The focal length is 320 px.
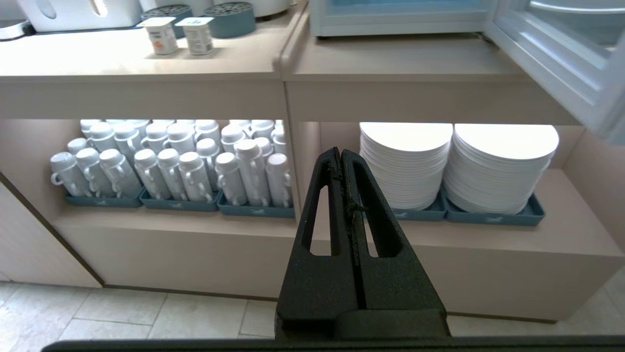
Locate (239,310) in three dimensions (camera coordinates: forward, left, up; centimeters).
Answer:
(116.8, 27.4, -49.1)

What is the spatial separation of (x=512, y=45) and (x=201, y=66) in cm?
53.7

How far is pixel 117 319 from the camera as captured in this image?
3.847 ft

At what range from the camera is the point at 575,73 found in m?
0.372

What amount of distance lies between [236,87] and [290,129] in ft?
0.440

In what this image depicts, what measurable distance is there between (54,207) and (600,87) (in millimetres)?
1330

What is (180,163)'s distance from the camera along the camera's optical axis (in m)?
0.925

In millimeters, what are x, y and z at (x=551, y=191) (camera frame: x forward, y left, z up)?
(979, -733, -46)

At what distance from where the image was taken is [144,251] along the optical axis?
104.4cm

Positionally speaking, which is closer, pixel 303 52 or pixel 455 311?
pixel 303 52

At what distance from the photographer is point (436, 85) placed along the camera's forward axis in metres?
0.549

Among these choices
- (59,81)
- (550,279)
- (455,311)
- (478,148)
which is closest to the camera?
(59,81)

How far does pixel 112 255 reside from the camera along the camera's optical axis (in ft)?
3.566

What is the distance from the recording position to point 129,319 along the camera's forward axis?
3.837 feet

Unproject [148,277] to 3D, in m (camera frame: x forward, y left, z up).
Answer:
(1.165, 0.610, -0.372)

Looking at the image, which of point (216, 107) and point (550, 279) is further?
point (550, 279)

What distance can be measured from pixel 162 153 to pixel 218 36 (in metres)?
0.403

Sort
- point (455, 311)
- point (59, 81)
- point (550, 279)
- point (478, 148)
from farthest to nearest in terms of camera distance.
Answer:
point (455, 311)
point (550, 279)
point (478, 148)
point (59, 81)

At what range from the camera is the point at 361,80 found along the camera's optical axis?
0.556 m

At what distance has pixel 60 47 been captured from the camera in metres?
0.755

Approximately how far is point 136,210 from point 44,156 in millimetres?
312

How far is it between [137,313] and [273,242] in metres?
0.675
